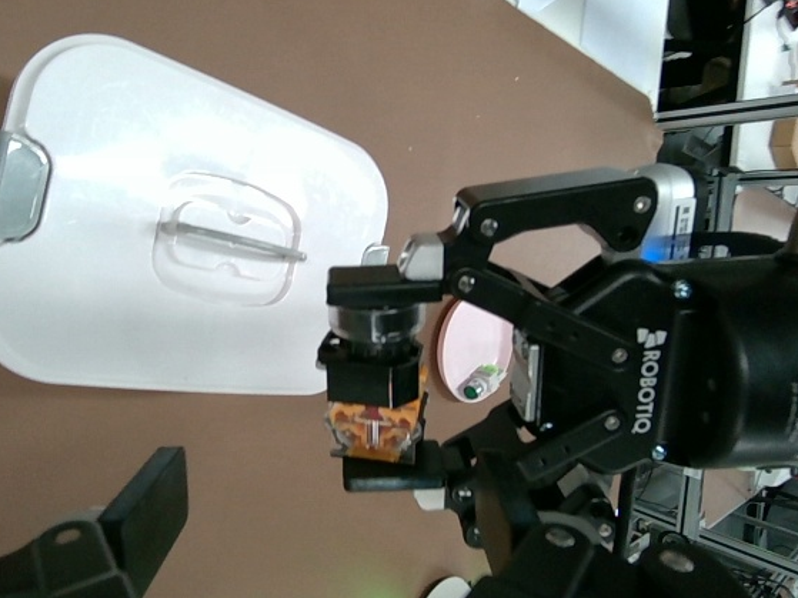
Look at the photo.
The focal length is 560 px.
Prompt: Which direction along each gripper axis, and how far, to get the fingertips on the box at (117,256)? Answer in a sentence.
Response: Move the gripper 6.3 inches to the left, 2.2 inches up and 8.6 inches forward.

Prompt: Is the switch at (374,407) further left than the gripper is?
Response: nope

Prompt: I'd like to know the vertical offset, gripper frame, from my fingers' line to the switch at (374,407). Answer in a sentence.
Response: Moving 0.3 inches up aligns it.

